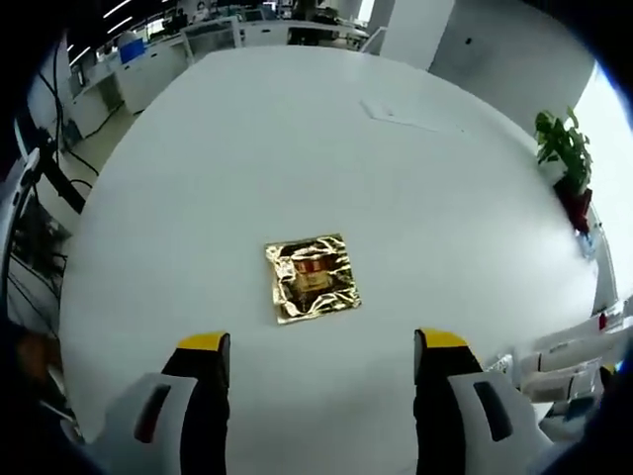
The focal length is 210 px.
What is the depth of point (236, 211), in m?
0.177
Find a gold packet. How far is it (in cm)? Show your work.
Position in the image: (313, 281)
Edge pixels: (273, 284), (350, 269)
Apparent span = √((350 − 273)² + (284 − 269)²) = 78 px
True span ≈ 6.2 cm
Depth = focal length × true span ÷ apparent span = 210 × 6.2 ÷ 78 = 16.7 cm
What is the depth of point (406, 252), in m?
0.180
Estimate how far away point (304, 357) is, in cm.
13.0
